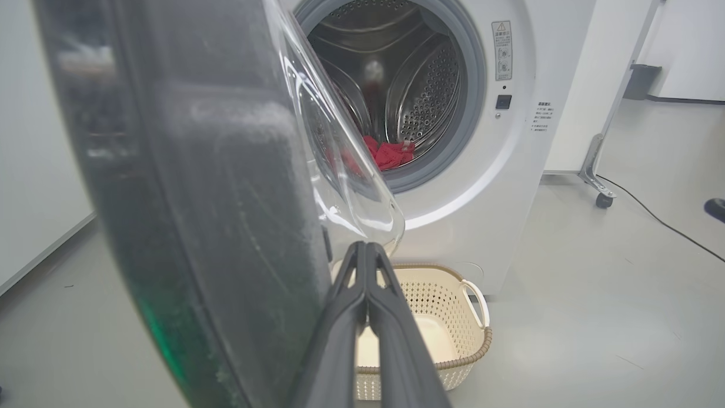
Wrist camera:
Q: Has point (367,61) got more than 380 mm of space between it and the camera? Return a boolean.
A: true
Q: Give a pixel on a wheeled frame leg, and its distance along the optical axis in millimeters. Not visible? Then just say "skip".
A: (597,181), 1082 mm
Q: Give the 3D distance separating point (410,84) and point (592,369). Use millimeters. Roughly is fine. Answer in a sentence.
A: The Euclidean distance from point (410,84) to point (592,369) measures 684 mm.
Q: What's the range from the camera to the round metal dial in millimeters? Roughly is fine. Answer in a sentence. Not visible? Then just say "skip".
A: skip
